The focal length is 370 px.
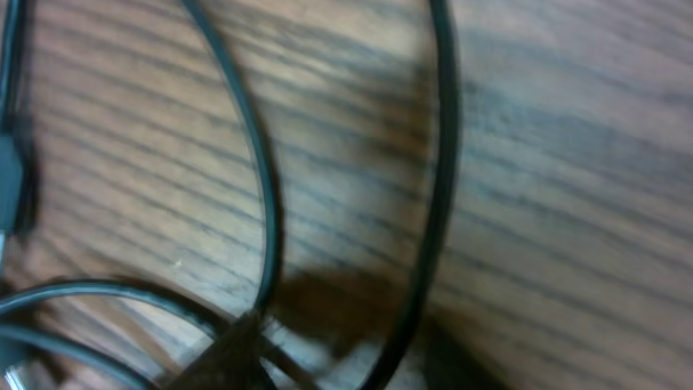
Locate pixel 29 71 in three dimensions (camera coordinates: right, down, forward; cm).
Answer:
(-9.6, -3.7, 11.0)

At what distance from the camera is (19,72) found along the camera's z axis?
0.110 m

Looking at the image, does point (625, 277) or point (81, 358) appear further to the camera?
point (81, 358)

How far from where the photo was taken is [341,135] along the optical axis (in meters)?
0.100

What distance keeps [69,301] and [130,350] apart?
2.5 cm

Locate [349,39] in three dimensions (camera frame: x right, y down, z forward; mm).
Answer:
(1, -41, 97)

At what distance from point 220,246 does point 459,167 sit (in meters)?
0.070

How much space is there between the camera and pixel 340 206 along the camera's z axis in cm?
10.1

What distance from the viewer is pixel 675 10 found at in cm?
8.7

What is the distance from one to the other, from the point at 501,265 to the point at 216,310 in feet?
0.268

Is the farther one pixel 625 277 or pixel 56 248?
pixel 56 248

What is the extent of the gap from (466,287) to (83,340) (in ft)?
0.388

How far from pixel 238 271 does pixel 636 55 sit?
118 millimetres

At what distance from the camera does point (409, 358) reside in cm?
10.3

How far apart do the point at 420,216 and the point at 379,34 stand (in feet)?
0.160

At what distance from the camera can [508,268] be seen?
0.097m

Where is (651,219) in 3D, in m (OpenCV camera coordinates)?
(0.076, 0.006, 0.092)

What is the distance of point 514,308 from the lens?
9.8 cm

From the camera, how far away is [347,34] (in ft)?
0.319

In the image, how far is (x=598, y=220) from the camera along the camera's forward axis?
0.093m
